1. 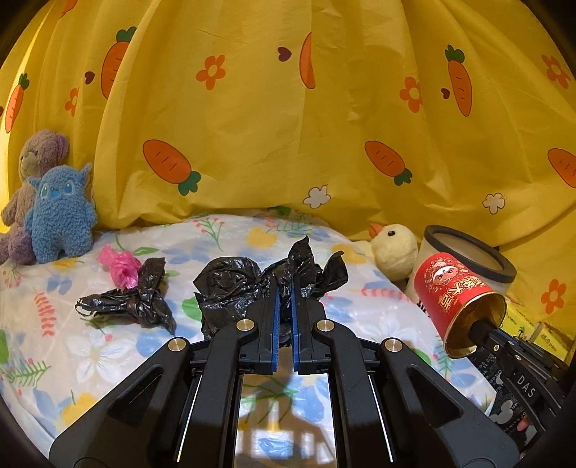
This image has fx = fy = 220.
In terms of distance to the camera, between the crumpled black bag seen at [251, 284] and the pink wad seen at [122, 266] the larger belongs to the pink wad.
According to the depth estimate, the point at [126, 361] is 166 millimeters from the camera.
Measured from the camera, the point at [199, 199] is 478 millimeters away.
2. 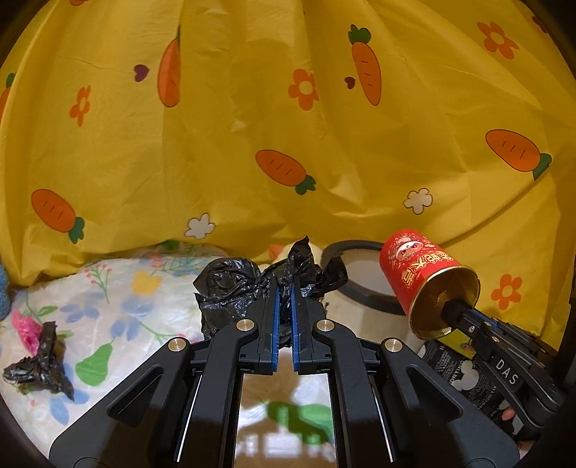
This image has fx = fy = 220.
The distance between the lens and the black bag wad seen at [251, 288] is 145 millimeters.
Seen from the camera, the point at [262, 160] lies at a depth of 519 millimeters.
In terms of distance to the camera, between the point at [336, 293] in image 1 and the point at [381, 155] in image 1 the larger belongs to the point at [381, 155] in image 1.
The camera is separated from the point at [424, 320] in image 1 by 277 millimeters.
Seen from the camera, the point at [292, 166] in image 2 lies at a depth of 532 millimeters.
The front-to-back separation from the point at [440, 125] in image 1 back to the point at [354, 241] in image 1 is 216 millimeters.
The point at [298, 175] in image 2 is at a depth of 548 millimeters.
